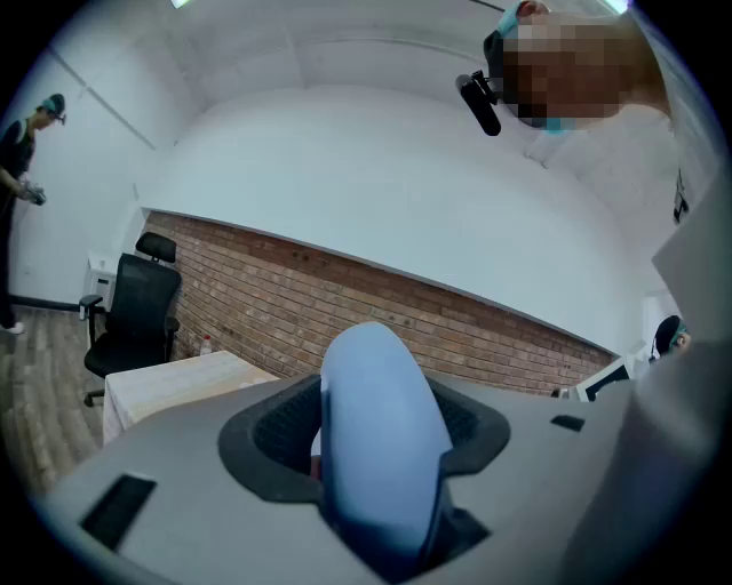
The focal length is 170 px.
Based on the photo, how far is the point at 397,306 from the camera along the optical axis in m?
0.958

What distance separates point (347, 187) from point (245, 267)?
2.732 feet

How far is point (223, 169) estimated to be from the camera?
1.003 metres

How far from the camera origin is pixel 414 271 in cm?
84.7

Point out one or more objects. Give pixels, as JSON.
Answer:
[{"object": "blue plate", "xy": [382, 435]}]

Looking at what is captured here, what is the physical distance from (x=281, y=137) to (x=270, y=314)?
4.458ft

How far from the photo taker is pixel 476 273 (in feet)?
2.744

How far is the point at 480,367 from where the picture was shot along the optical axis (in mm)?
893

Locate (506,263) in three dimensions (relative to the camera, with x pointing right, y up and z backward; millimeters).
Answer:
(813, 158, -836)

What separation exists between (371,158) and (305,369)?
53.28 inches

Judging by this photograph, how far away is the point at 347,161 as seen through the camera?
3.084ft

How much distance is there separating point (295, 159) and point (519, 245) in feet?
5.124

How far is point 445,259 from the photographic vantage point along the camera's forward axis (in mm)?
845

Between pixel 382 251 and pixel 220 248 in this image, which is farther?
pixel 220 248

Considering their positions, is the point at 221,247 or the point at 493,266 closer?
the point at 493,266

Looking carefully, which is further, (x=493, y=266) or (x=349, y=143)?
(x=349, y=143)

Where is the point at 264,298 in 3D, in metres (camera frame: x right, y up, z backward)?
(-0.626, -0.051, -0.980)

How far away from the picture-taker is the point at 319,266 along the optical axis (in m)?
1.003
